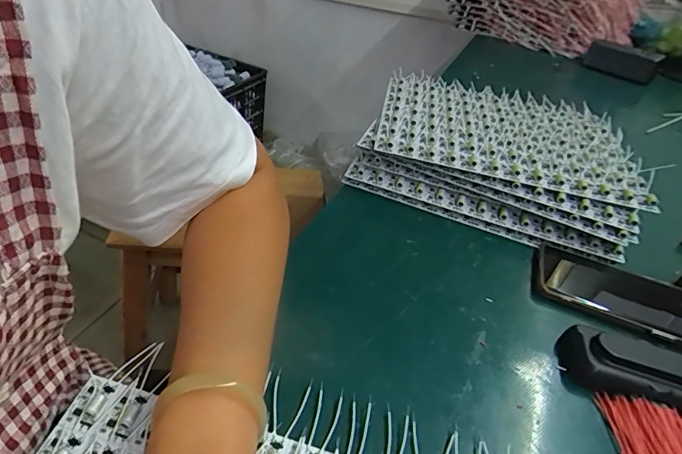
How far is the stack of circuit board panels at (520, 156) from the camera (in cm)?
57.6
